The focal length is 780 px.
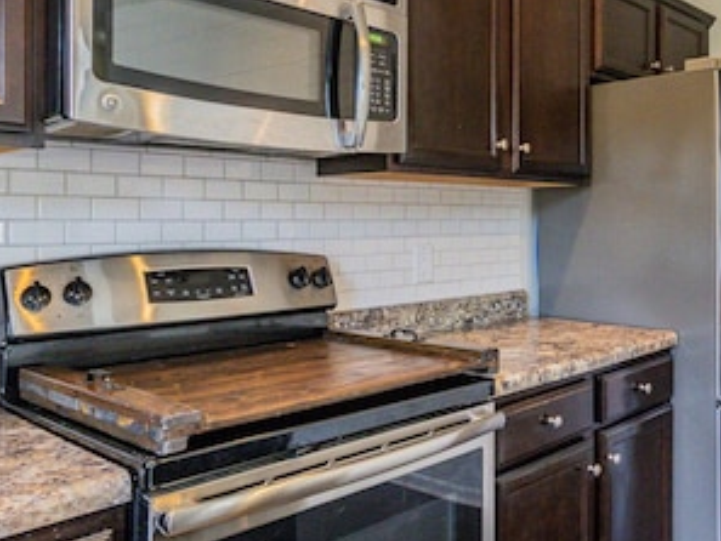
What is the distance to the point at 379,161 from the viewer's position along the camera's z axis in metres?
2.02

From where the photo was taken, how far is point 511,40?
2.28 m

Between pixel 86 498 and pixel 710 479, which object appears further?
pixel 710 479

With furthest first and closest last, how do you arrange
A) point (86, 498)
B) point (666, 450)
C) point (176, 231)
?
point (666, 450)
point (176, 231)
point (86, 498)

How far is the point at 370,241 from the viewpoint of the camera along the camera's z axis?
2.43 metres

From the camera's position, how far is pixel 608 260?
2579mm

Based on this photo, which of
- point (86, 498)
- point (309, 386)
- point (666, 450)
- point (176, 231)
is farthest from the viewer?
point (666, 450)

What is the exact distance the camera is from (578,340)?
7.64 ft

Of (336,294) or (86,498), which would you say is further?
(336,294)

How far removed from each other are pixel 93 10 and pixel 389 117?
0.70 metres

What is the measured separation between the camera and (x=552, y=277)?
9.23ft

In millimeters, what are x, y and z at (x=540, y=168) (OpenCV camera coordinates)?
(573, -323, 2407)

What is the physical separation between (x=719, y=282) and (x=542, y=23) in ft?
3.26

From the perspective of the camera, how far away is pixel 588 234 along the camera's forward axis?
2.64m

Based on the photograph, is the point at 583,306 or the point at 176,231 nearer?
the point at 176,231

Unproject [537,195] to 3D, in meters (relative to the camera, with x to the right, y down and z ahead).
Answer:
(0.67, -0.28, 2.86)

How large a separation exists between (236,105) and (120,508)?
30.5 inches

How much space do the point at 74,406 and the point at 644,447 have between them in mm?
1597

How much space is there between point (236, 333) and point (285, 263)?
8.7 inches

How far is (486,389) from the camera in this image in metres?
1.81

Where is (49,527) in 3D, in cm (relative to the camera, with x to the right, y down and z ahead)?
(-41, 34, 123)

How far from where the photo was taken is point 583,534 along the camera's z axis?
2.15 m

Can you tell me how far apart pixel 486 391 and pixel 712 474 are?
3.31 ft
